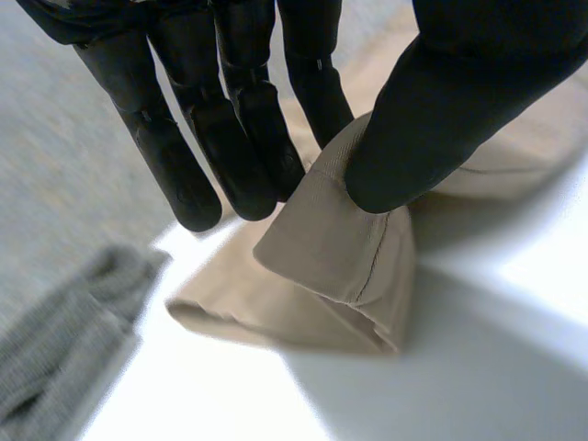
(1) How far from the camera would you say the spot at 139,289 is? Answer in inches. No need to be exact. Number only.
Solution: 15
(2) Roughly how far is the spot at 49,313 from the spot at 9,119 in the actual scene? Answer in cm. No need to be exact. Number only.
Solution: 34
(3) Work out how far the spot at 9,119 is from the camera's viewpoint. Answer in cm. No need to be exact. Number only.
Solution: 50
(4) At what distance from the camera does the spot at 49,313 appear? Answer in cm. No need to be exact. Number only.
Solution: 31
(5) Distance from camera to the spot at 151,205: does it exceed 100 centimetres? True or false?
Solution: False.
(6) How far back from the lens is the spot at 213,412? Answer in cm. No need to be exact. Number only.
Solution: 20
